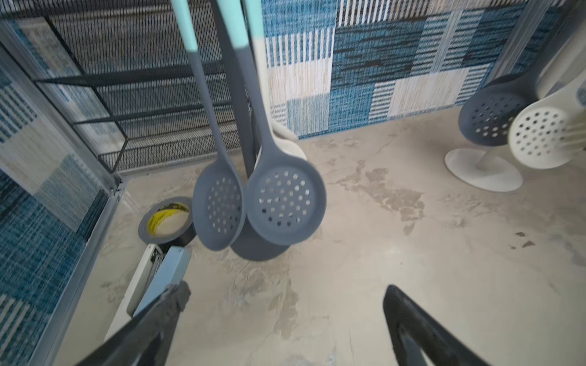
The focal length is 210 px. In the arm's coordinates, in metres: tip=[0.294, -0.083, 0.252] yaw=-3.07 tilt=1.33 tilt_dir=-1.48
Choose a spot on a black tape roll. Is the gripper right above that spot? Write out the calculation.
Black tape roll: at (161, 210)
Spot straight below the gripper: below the picture
Error right in the picture: about -0.267 m
Error up in the picture: about 0.243 m
Picture right, in the arm's axes = (cos(yaw), sin(yaw)) = (cos(-3.07), sin(-3.07)) = (-0.997, -0.072)
Picture up, in the arm's axes = (-sin(yaw), cos(yaw)) = (0.072, -0.997)
Move = error right * picture right + error up * picture up = -0.267 * (-0.997, -0.072) + 0.243 * (0.072, -0.997) = (0.284, -0.223) m
Goal = tip + move = (0.294, -0.083) + (0.284, -0.223) = (0.578, -0.306) m
Distance to move = sqrt(0.284^2 + (-0.223)^2) = 0.361 m
Lined up (within 0.02 m)? 0.361 >= 0.02, so no
